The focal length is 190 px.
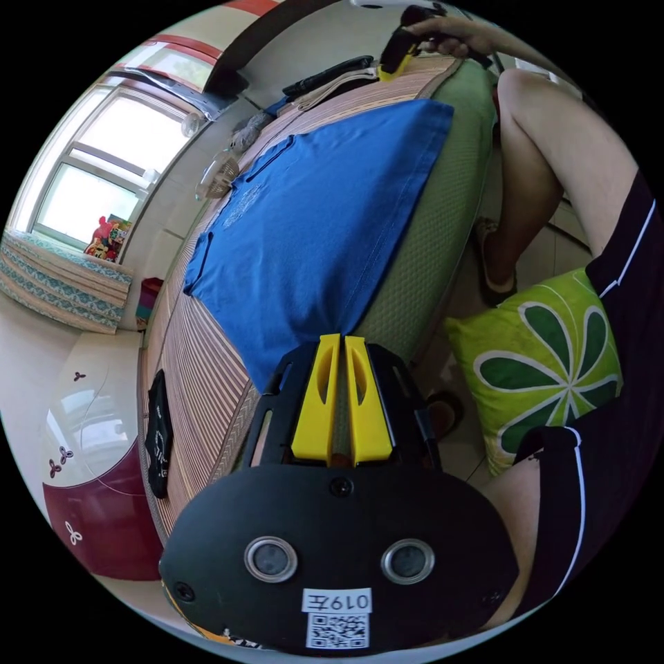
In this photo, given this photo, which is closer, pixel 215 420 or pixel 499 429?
pixel 499 429

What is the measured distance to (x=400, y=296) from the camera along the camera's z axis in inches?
10.07

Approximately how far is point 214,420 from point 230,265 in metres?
0.348

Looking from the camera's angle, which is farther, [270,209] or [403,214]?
[270,209]

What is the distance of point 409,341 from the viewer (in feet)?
0.921

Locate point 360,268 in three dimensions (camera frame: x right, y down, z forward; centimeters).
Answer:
(3.2, -9.3, 24.7)

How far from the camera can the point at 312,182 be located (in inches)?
12.62

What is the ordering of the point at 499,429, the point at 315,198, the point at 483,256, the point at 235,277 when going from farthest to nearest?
the point at 483,256 → the point at 235,277 → the point at 315,198 → the point at 499,429

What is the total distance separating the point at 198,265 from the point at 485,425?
0.895 meters

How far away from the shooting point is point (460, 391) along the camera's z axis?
66.2cm

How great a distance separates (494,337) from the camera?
24.0cm

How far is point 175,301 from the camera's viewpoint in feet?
2.799

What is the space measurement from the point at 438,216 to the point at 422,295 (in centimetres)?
13.3

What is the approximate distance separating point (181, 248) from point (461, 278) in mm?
2377

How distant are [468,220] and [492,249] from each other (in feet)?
1.283

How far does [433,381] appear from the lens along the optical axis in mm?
736

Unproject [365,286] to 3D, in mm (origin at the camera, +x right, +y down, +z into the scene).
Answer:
(39, -67, 244)

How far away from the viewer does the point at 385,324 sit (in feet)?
0.840

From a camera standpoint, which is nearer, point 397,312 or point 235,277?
point 397,312

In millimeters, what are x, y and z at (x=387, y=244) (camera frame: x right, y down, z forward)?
(70, -126, 240)

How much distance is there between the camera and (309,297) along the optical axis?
0.262 m

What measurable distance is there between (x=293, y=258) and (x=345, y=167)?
0.213 m

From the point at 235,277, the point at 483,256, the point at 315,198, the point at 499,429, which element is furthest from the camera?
the point at 483,256
